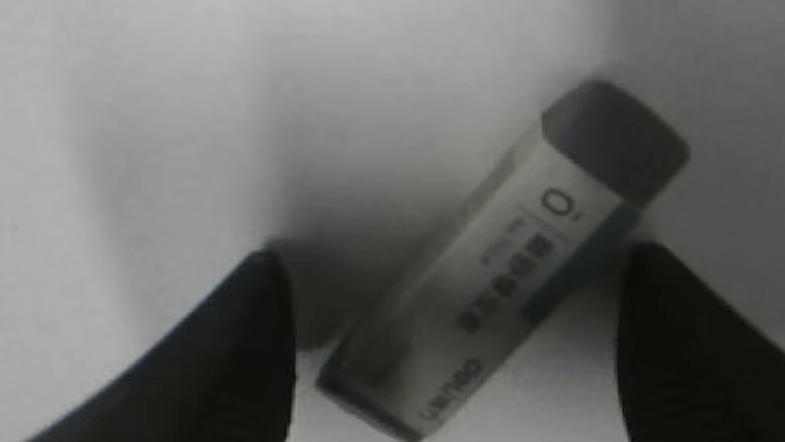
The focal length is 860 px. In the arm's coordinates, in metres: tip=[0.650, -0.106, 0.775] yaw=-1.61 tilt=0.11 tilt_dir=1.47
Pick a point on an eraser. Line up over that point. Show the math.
Eraser: at (507, 282)
Where the gripper would land: (462, 319)
Offset right in the image ≈ 0.007 m
Offset up in the image ≈ 0.009 m
Image right, in the arm's axes = (cos(yaw), sin(yaw)) = (cos(-1.61), sin(-1.61)) = (-0.039, -0.999)
Image up, in the arm's axes = (-sin(yaw), cos(yaw)) = (0.999, -0.039)
Move = offset right × image right + offset up × image up = 0.007 × (-0.039, -0.999) + 0.009 × (0.999, -0.039) = (0.009, -0.007) m
Target = tip + move = (0.650, -0.106) + (0.009, -0.007) = (0.659, -0.113) m
Length of the move = √(0.009² + (-0.007)²) = 0.011 m
Lined up to begin with (within 0.02 m)? 0.011 < 0.02, so yes
